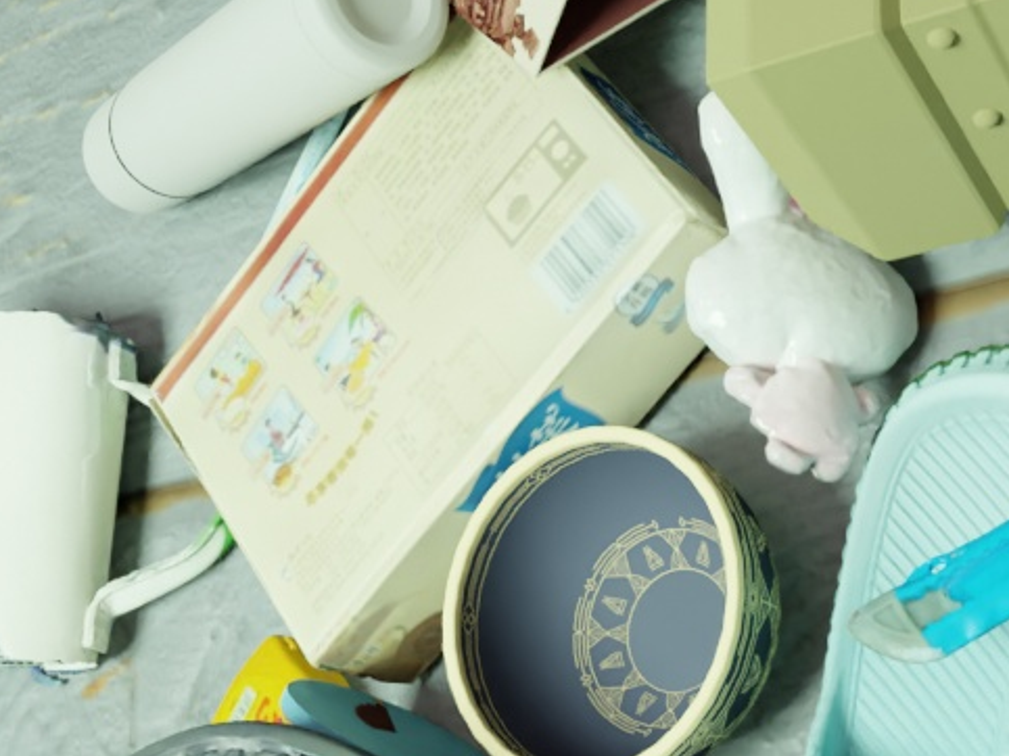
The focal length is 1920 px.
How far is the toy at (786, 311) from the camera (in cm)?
59.0
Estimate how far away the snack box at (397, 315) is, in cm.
68.2
